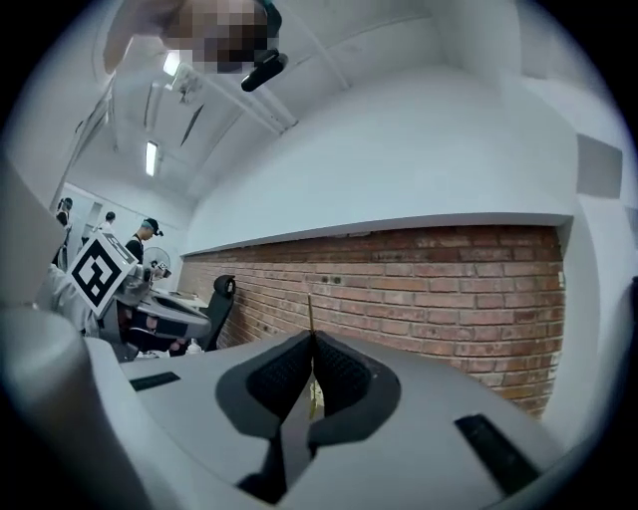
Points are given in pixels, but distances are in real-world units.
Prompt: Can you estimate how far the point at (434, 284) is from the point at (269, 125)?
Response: About 2058 mm.

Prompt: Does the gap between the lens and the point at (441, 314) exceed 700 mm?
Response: No.

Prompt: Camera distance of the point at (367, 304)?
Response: About 611 mm.

